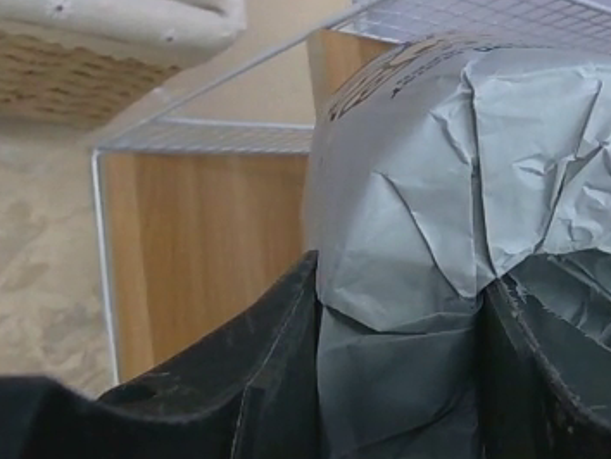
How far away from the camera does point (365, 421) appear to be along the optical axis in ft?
0.389

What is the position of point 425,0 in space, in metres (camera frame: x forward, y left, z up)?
(0.262, -0.048, 0.092)

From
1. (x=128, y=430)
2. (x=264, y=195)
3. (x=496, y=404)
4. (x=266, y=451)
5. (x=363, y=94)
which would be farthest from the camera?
(x=264, y=195)

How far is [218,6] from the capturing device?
1.092 ft

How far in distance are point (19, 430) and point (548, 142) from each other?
9.5cm

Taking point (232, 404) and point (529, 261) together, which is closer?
point (232, 404)

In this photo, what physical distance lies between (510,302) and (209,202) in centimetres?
41.6

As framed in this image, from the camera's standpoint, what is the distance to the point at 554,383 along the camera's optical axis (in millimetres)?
70

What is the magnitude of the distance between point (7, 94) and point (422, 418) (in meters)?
0.352

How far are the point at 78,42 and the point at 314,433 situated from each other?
0.845 ft

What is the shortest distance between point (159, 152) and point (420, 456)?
1.298 ft

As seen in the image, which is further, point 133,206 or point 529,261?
point 133,206

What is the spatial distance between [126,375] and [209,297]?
7.4 centimetres

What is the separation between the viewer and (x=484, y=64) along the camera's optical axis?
0.377ft

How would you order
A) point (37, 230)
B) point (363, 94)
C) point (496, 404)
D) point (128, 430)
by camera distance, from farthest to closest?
point (37, 230) > point (363, 94) > point (496, 404) > point (128, 430)

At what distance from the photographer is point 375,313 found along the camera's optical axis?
11.5 centimetres

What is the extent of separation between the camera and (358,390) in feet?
0.386

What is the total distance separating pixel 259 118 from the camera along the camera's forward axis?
55.8cm

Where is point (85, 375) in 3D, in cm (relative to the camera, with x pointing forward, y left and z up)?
(45.3, 13.4, -8.9)

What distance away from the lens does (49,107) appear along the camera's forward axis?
428 millimetres

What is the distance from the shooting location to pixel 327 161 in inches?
5.64

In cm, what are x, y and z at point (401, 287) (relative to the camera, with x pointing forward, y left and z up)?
(11.4, -1.6, -1.0)

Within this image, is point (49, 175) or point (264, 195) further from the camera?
point (264, 195)
